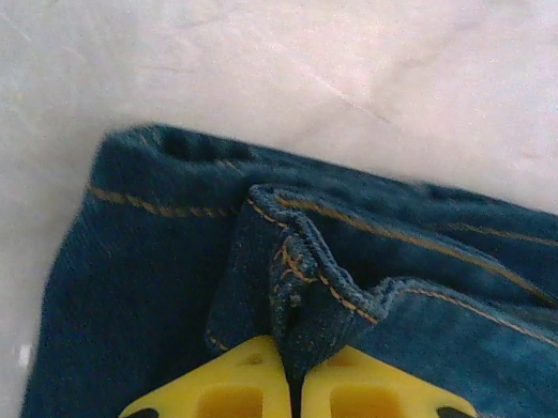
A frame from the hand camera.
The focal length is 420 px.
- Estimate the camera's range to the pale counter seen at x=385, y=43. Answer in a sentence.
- I'd estimate 4.9 inches.
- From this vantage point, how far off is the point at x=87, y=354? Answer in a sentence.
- I'd say 4.4 inches.
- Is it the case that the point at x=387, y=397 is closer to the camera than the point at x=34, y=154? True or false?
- True.
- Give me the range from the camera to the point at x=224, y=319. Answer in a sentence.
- I'd say 4.3 inches.
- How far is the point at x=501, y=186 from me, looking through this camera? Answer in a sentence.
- The point at x=501, y=186 sits about 6.7 inches away.
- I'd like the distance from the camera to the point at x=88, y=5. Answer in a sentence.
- I'd say 3.6 inches.
